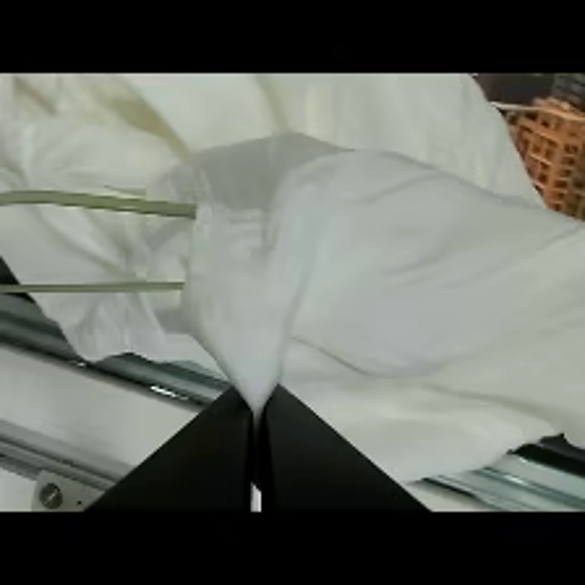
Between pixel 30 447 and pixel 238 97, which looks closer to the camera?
pixel 238 97

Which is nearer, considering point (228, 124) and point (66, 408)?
point (228, 124)

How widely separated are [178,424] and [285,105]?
268 millimetres

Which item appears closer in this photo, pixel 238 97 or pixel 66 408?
pixel 238 97

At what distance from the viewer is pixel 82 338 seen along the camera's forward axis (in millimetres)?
475

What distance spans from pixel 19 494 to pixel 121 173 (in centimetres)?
31.2

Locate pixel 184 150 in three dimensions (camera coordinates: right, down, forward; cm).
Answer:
(-4.7, -11.7, 40.8)

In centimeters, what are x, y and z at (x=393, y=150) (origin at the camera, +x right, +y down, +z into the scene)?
(9.9, -12.2, 42.6)

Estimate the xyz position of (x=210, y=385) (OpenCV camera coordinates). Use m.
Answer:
(-0.036, 0.052, 0.497)

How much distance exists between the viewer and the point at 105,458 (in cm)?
52.7

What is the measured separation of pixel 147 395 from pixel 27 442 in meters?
0.126

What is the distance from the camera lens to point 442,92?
411mm

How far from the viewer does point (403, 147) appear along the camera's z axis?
1.386ft

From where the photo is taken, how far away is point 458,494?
46.5 cm

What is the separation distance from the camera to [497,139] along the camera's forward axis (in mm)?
414

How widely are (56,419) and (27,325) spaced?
87mm

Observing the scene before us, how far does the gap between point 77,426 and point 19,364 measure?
76 millimetres

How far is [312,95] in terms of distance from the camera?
0.409m

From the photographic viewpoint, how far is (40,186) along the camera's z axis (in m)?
0.456

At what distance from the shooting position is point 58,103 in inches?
17.04

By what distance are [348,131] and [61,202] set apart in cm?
22.2
